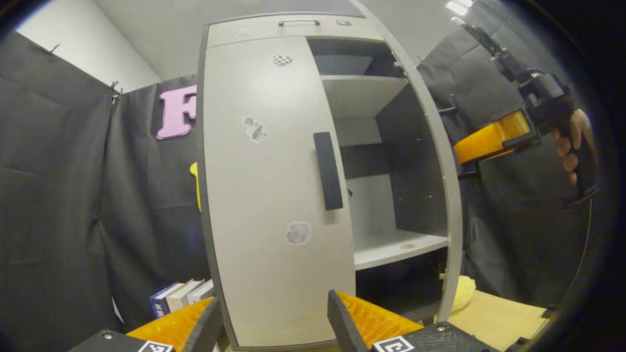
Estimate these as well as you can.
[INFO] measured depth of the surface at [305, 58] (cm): 45.2
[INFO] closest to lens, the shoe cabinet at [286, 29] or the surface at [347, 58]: shoe cabinet at [286, 29]
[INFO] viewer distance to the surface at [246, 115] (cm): 40.7
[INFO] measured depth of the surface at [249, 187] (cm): 38.3
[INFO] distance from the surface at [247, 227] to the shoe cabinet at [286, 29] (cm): 57.9
